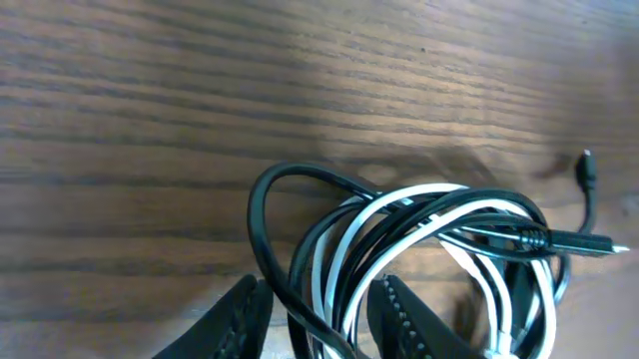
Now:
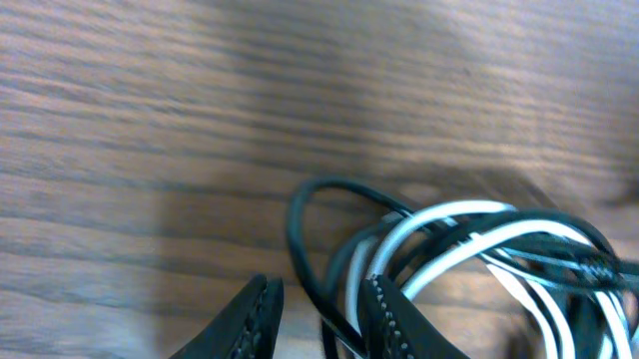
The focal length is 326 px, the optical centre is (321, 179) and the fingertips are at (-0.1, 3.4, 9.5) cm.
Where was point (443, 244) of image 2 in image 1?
[405, 226]
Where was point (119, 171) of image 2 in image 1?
[42, 164]
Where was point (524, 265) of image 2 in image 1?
[472, 239]
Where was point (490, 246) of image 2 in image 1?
[446, 225]
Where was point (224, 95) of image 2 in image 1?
[165, 72]
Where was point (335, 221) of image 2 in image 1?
[293, 206]
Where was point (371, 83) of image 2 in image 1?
[328, 61]
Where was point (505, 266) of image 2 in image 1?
[456, 241]
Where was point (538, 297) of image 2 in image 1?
[483, 266]
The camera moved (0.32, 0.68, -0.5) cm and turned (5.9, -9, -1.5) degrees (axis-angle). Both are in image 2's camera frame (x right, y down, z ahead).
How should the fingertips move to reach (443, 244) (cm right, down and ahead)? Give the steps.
Same point in image 1: (405, 226)
Lens distortion: small
Without the rotation = (405, 226) rotated by (-5.9, 9, 1.5) degrees = (463, 268)
Shift in y = 268 - 244 = 24 px
Pixels from centre = 268 - 179 = 89 px
Depth = (focal length * move down - pixels from centre * move ahead) / shift = (326 * 0.68 - 89 * (-0.5)) / 24 = (221.68 - (-44.5)) / 24 = 266.18 / 24 = 11.1 cm
Right of the camera = (x - centre x) * depth / focal length = (443 - 321) * 11.1 / 326 = 4.2 cm
Down from the camera = (y - centre y) * depth / focal length = (244 - 179) * 11.1 / 326 = 2.2 cm
Offset = (right, down, depth) - fingertips = (4.2, 2.2, 11.1) - (-0.1, 3.4, 9.5) = (4.3, -1.2, 1.6) cm
Is that point where the fingertips would close? no
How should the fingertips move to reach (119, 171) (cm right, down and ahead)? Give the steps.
Same point in image 1: (42, 164)
Lens distortion: small
Without the rotation = (42, 164) rotated by (-5.9, 9, 1.5) degrees = (121, 192)
Shift in y = 192 - 171 = 21 px
Pixels from centre = 192 - 179 = 13 px
Depth = (focal length * move down - pixels from centre * move ahead) / shift = (326 * 0.68 - 13 * (-0.5)) / 21 = (221.68 - (-6.5)) / 21 = 228.18 / 21 = 10.9 cm
Right of the camera = (x - centre x) * depth / focal length = (119 - 321) * 10.9 / 326 = -6.8 cm
Down from the camera = (y - centre y) * depth / focal length = (171 - 179) * 10.9 / 326 = -0.3 cm
Offset = (right, down, depth) - fingertips = (-6.8, -0.3, 10.9) - (-0.1, 3.4, 9.5) = (-6.7, -3.7, 1.4) cm
Is that point where the fingertips would close? no
